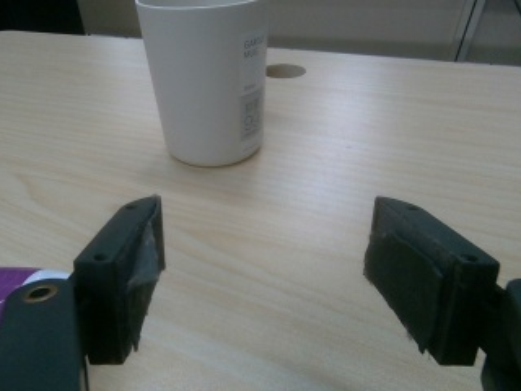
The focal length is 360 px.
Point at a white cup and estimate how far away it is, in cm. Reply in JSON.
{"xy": [204, 35], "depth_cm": 17.9}
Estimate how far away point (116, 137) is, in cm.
28.0
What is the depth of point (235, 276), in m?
0.164
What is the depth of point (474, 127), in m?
0.267
